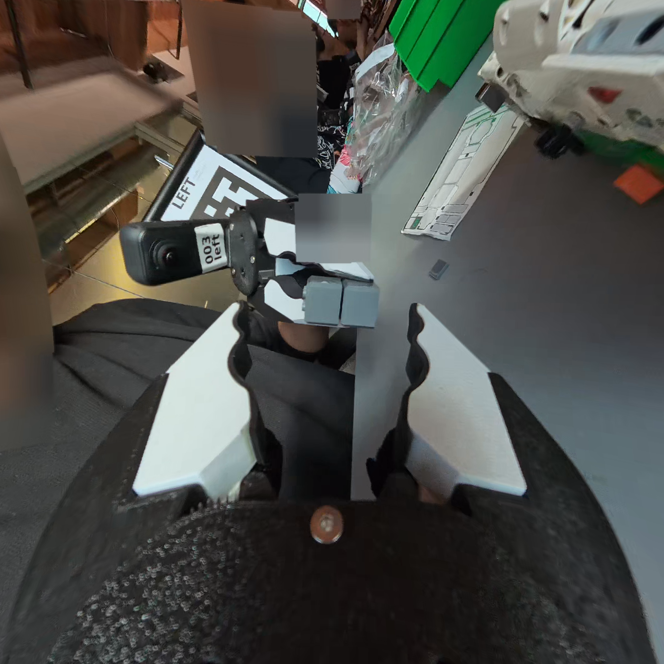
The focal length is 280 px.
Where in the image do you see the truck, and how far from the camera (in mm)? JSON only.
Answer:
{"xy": [582, 72], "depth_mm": 76}

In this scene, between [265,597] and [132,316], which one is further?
[132,316]

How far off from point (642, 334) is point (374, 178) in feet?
1.795

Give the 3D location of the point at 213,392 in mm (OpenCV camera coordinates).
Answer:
(-35, 18, 82)

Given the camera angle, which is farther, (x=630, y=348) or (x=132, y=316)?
(x=132, y=316)

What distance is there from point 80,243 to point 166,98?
1.893m

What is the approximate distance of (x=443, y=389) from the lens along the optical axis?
82mm

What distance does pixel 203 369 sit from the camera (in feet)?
0.296

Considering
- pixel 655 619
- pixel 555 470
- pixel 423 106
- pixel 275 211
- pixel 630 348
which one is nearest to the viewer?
pixel 555 470

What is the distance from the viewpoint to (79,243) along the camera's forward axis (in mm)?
3050

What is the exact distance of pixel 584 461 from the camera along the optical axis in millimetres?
114

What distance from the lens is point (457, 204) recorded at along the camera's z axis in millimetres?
270

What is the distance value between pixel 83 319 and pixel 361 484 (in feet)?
1.175

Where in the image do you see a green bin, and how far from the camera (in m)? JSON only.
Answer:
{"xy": [431, 36], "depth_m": 0.352}

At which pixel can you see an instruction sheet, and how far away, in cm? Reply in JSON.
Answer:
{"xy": [460, 180], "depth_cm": 28.1}

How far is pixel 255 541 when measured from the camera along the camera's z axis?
0.047m

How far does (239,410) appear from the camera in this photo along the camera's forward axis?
76 millimetres

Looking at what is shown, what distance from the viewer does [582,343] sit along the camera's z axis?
0.131 meters

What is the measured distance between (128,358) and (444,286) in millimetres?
319

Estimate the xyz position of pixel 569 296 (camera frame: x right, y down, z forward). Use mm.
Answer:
(123, -19, 144)
